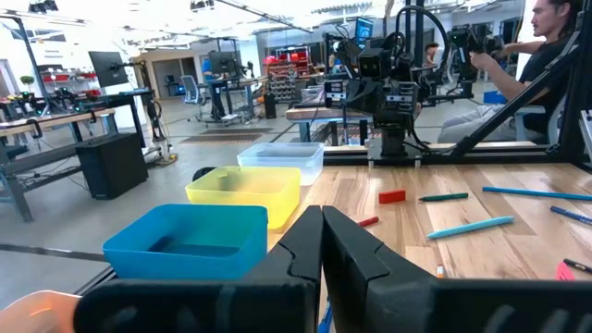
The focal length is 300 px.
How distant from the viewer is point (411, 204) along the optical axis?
0.53 metres

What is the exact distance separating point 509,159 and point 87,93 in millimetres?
4294

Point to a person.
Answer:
[553,37]

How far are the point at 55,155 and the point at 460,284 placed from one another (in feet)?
13.10

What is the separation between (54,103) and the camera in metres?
3.42

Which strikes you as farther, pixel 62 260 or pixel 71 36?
pixel 71 36

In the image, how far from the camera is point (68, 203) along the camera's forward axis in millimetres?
3051

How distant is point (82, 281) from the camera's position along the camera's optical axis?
1.80 meters

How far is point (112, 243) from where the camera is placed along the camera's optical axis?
1.239ft

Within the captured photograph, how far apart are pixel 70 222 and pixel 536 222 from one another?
3.22 m

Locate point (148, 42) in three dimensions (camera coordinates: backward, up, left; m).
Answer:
(-4.679, 2.000, 2.355)

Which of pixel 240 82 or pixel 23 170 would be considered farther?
pixel 240 82

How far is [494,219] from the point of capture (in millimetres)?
446

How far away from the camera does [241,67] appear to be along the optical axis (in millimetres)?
5045

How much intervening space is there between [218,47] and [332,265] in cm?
537.6

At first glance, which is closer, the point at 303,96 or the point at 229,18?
the point at 303,96

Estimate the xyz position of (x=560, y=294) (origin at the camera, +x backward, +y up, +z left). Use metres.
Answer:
(-0.035, -0.015, -0.031)

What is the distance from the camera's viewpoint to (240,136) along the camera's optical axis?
16.168 feet
